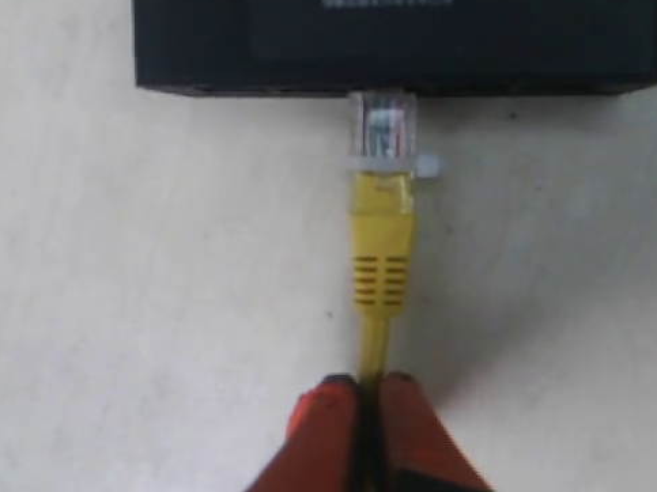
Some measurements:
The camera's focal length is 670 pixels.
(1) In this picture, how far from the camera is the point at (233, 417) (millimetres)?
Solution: ~138 mm
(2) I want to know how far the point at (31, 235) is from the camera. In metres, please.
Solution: ~0.141 m
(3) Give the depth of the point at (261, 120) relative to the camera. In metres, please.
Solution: ~0.130 m
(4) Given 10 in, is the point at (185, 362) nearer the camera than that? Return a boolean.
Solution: true
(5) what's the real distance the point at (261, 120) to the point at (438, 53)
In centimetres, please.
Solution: ~4.5 cm
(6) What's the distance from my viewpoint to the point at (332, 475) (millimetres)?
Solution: ~83 mm
